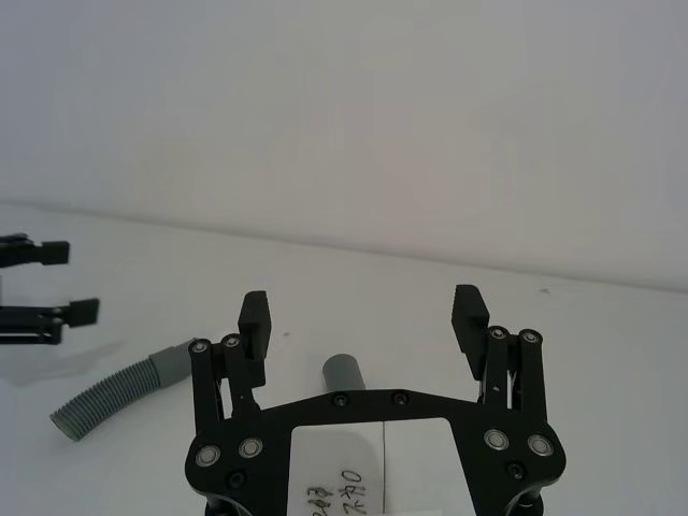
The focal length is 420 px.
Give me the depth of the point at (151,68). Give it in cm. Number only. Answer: 40.2
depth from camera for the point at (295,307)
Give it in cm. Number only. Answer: 38.8
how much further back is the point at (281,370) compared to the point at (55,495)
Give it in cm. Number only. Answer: 8.4
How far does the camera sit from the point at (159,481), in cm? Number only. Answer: 25.3
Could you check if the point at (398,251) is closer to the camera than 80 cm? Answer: yes
